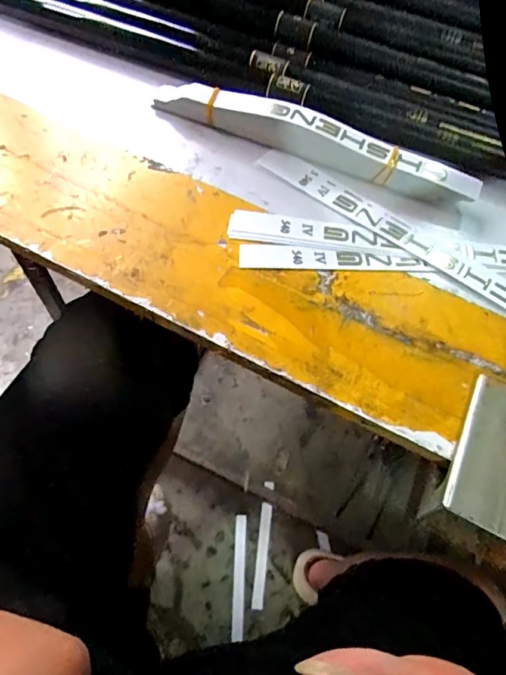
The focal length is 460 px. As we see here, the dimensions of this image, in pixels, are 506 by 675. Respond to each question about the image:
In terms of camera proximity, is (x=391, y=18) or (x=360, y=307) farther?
(x=391, y=18)

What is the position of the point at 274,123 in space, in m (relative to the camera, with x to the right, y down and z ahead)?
(0.016, -0.158, 0.340)

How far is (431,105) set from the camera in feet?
1.195

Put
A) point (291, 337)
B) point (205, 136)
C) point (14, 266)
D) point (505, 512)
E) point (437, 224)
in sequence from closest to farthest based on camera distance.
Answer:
point (505, 512)
point (291, 337)
point (437, 224)
point (205, 136)
point (14, 266)

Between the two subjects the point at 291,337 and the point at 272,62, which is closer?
the point at 291,337

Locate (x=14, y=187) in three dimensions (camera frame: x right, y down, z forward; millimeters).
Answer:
(-165, -104, 321)

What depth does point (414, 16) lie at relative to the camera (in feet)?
1.290

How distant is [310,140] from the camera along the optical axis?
0.339 metres

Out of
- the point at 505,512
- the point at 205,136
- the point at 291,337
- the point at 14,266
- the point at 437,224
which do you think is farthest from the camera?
the point at 14,266

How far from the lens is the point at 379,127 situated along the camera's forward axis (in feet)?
1.175

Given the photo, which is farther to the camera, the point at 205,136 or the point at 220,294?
the point at 205,136

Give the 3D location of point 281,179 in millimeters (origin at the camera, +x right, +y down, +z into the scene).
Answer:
(21, -118, 344)

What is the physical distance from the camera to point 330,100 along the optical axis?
0.365 meters

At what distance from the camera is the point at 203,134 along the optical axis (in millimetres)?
362

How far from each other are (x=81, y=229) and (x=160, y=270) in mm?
63

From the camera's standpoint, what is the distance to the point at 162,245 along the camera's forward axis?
30.4 cm

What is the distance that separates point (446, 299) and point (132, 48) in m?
0.337

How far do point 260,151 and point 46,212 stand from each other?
6.39 inches

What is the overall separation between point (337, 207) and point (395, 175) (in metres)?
0.049

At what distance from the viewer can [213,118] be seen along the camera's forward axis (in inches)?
13.95

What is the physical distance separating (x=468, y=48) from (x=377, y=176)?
0.155 meters

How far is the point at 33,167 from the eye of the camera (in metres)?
0.332

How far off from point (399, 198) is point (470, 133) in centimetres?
8.2
